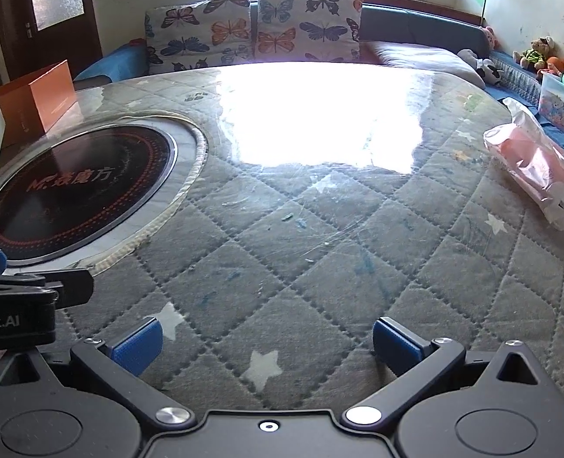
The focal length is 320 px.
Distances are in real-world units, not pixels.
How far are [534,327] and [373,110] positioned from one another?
305 millimetres

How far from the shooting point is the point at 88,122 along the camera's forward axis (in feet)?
1.272

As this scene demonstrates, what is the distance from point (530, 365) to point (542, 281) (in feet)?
0.531

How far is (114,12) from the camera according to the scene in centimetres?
157.3

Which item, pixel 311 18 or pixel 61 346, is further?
pixel 311 18

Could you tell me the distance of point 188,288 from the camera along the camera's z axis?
0.181 m

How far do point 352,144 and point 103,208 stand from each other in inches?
9.17

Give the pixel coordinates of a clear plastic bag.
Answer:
[539,174]

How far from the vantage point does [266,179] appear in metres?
0.259

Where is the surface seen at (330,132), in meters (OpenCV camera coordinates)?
(0.050, -0.099, 0.321)

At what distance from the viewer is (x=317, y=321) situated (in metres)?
0.164

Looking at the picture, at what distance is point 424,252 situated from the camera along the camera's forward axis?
7.78 inches

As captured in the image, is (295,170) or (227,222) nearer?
(227,222)

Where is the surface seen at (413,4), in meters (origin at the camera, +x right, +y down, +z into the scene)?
(1.020, -1.724, 1.914)

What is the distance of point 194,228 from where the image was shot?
21.8 cm

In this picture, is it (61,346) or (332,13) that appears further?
(332,13)

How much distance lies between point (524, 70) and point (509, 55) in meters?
0.377

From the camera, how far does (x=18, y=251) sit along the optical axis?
20.6 centimetres
